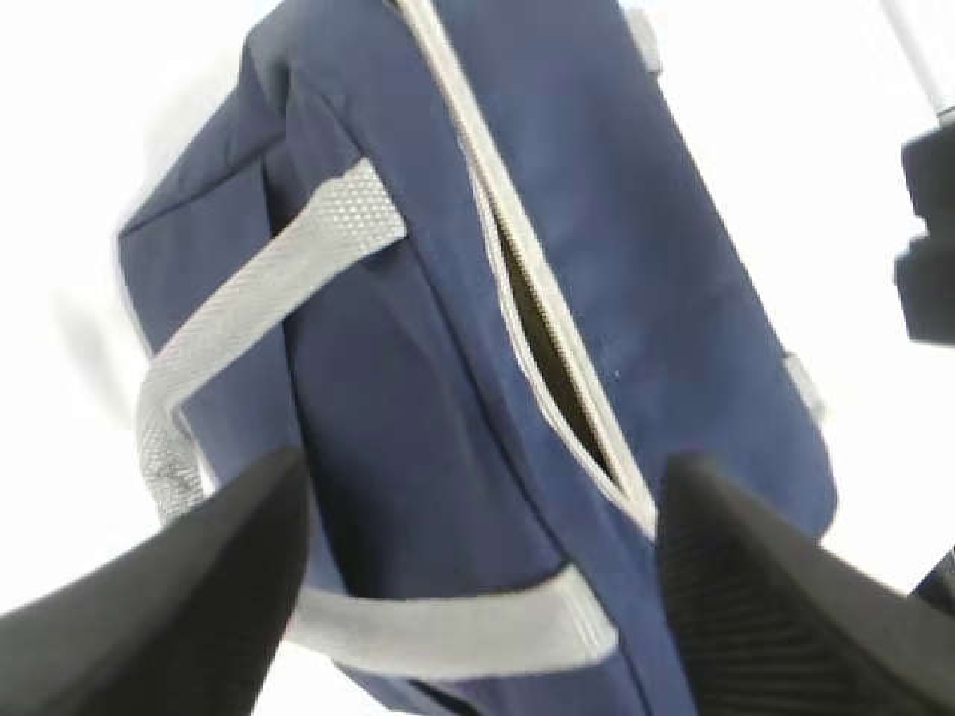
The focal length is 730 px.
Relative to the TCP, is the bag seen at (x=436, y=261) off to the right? no
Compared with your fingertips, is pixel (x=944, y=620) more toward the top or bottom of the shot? bottom
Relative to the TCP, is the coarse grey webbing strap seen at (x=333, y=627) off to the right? no
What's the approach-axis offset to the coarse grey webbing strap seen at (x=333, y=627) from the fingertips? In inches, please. 1.9 in
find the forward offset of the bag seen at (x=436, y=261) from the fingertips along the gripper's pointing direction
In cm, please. 3.1 cm
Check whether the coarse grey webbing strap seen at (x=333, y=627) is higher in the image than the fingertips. no
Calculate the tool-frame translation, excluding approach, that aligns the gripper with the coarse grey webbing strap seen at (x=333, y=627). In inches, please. left by 1.5 in, down by 2.6 in
